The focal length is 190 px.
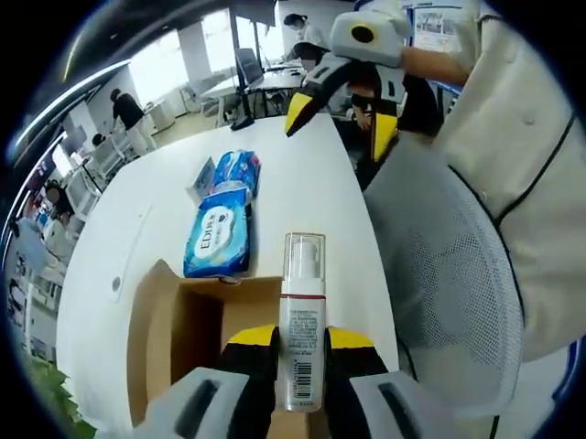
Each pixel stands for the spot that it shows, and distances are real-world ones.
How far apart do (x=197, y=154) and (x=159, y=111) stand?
4.00 m

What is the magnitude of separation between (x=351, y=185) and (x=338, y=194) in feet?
0.14

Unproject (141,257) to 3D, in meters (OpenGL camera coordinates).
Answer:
(-0.384, -0.047, -0.342)

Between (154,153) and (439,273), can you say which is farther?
(154,153)

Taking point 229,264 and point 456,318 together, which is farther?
point 229,264

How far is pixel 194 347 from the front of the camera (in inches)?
7.87

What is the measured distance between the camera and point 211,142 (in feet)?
1.98

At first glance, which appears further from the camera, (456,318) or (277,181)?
(277,181)

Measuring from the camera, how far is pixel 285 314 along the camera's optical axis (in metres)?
0.10

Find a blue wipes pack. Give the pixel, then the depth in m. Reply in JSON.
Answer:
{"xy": [217, 240], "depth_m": 0.299}

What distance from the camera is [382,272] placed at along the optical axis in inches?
11.55

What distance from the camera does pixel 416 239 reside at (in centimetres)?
28.8

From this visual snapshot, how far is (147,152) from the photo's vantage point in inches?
93.98

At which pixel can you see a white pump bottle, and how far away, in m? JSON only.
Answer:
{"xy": [301, 329], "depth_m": 0.100}

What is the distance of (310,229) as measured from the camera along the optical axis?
1.147 feet

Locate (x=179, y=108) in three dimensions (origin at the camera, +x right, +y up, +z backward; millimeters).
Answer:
(-2697, 2865, -2897)

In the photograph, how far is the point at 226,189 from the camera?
0.37 meters

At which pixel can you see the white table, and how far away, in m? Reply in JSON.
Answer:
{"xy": [303, 174], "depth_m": 0.439}

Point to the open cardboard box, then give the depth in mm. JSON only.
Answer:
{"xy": [174, 337], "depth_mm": 172}

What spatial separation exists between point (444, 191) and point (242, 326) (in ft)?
1.22

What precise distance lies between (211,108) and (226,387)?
2670 mm
